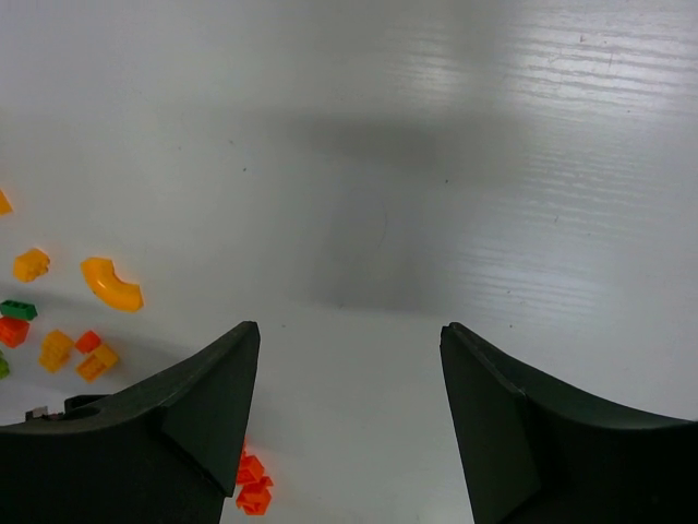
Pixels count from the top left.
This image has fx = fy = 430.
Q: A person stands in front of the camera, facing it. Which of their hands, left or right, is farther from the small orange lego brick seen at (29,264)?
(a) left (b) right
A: (a) left
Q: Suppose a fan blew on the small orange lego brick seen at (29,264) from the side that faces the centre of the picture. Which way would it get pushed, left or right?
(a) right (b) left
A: (b) left
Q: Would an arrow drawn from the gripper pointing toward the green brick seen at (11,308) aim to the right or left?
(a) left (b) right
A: (a) left
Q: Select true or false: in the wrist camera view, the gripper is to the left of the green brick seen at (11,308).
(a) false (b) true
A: (a) false
